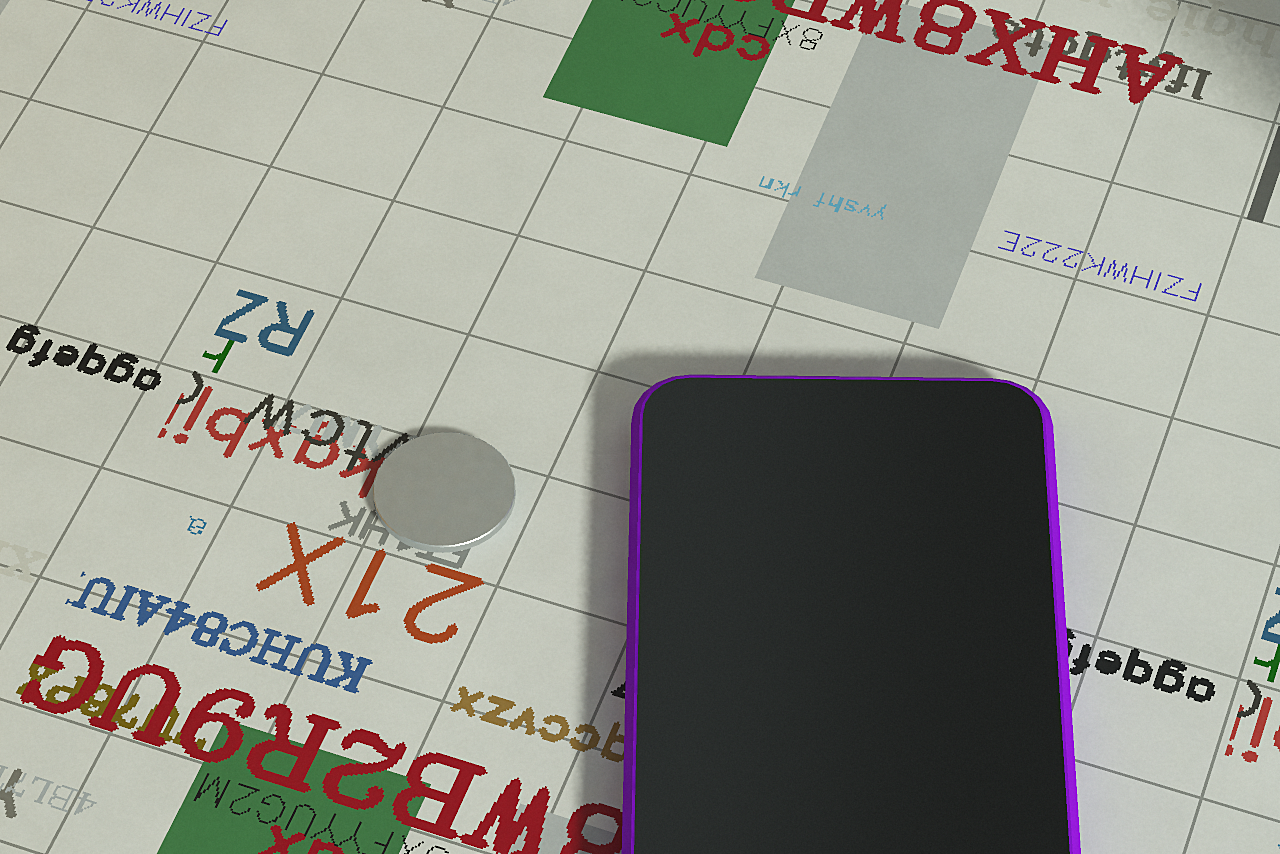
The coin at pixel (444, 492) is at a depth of 63.0 centimeters.
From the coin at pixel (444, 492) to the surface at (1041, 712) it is 11.1 centimeters.
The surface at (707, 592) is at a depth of 61.0 centimeters.
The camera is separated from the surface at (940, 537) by 61.7 centimeters.
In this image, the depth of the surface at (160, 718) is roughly 60.5 centimeters.
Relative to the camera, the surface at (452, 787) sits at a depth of 59.7 centimeters.
